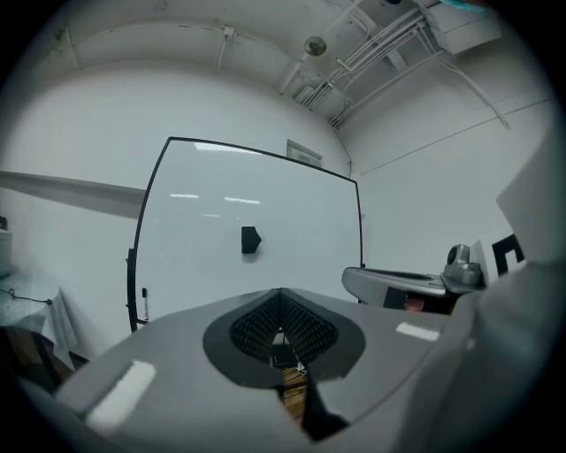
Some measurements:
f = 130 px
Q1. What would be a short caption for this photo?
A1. Gripper facing a whiteboard

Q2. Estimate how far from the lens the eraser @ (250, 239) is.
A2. Approximately 52.3 cm.

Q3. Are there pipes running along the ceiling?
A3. Yes, there are

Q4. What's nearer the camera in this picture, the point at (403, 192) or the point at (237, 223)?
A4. The point at (237, 223).

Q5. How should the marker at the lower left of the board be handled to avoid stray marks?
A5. Hold its barrel, keep the cap on

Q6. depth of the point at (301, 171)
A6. Approximately 72.9 cm.

